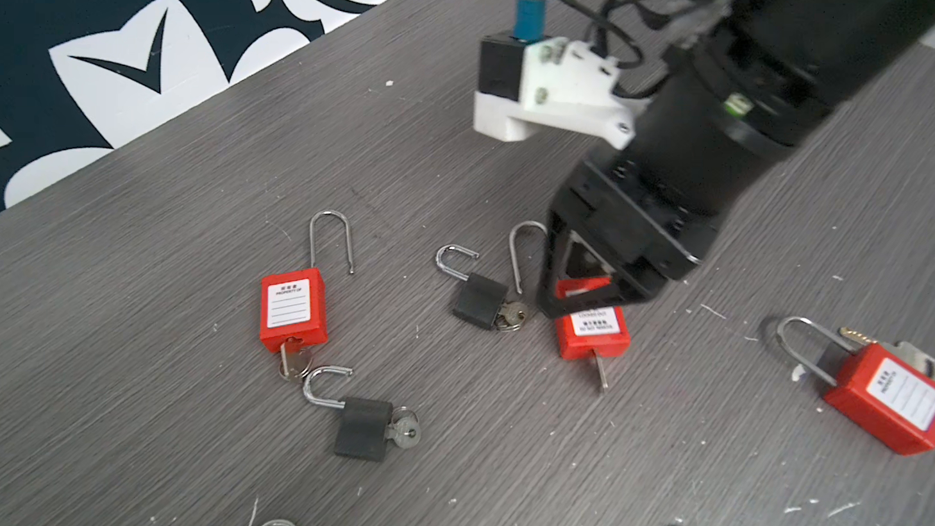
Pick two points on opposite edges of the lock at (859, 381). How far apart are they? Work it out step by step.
Actual size ≈ 4.4 cm
Opposite edges: (839, 410), (884, 346)
Size in pixels = sqrt((884 - 839)^2 + (410 - 346)^2) = 78 px
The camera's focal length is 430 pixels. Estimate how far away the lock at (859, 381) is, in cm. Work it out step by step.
Distance = focal length * actual size / size in pixels = 430 * 4.4 / 78 = 24.3 cm
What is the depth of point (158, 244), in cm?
33.8
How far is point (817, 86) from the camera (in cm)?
14.9
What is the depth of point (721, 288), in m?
0.30
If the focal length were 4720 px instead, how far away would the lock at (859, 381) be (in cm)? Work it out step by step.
Distance = focal length * actual size / size in pixels = 4720 * 4.4 / 78 = 266.3 cm
